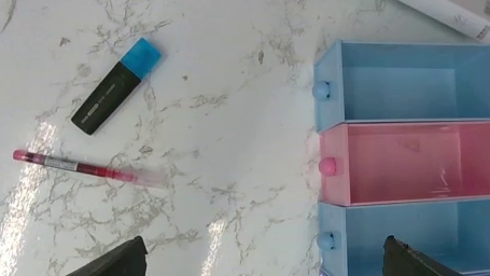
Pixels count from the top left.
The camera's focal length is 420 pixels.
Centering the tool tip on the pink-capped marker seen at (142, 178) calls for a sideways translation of 4.8 in to the left.
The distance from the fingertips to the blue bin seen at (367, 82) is 13.8 in.
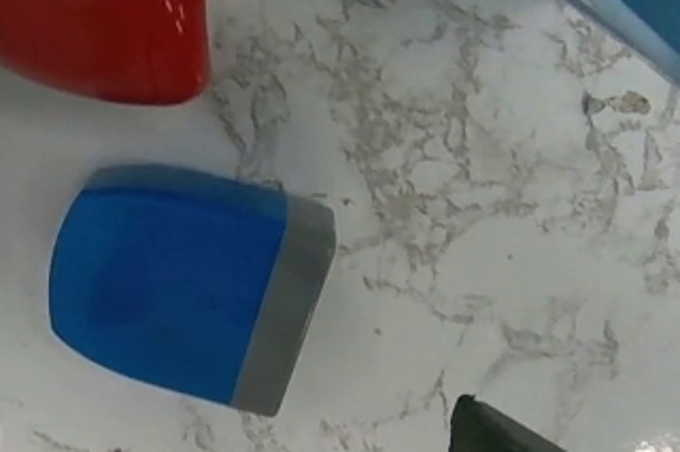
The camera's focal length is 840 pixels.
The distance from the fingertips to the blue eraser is 1.2 in.
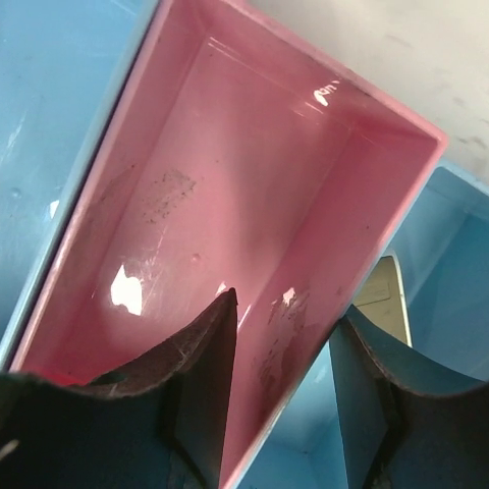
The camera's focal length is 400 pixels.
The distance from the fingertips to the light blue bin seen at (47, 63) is 4.8 in.
